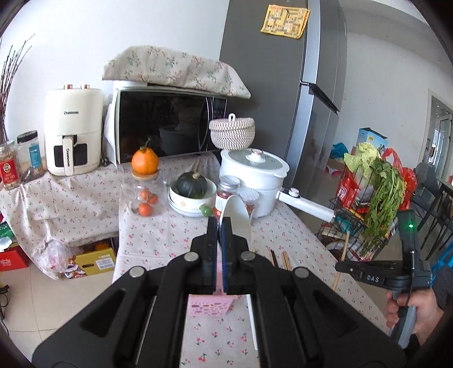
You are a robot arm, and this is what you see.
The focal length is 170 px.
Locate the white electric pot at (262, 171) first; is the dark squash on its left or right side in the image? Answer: Left
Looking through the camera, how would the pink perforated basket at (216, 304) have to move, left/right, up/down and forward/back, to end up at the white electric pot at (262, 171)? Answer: 12.5 centimetres to the right; 22.3 centimetres up; 24.8 centimetres forward
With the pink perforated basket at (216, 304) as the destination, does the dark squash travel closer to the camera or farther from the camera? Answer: Closer
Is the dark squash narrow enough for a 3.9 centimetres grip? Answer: No
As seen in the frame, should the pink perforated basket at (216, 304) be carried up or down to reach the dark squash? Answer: Up
